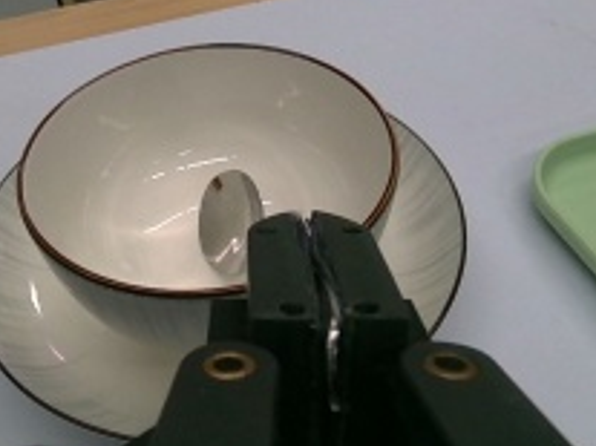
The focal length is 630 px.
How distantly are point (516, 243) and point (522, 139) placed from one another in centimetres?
6.8

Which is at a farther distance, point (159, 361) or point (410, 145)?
point (410, 145)

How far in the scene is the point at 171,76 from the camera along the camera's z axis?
0.23 m

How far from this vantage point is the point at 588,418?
207 mm

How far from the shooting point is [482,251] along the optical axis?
256 millimetres

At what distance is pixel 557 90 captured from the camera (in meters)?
0.33

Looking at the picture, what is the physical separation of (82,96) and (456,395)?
0.596 feet

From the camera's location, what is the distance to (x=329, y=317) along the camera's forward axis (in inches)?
3.42

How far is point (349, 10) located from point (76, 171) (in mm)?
243

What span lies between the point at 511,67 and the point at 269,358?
1.026ft

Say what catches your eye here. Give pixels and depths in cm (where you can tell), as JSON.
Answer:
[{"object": "white plate", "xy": [61, 346], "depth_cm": 20.6}, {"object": "white bowl", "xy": [205, 179]}]

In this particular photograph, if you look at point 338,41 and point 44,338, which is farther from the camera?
point 338,41

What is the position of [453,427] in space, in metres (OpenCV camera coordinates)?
(0.015, 0.020, 0.063)

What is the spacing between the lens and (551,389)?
21.4 cm

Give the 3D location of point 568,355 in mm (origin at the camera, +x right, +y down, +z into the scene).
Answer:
(92, 46, 223)

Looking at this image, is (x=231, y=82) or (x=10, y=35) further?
(x=10, y=35)

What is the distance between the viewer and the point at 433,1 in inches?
15.80

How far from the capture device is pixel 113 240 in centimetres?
21.8
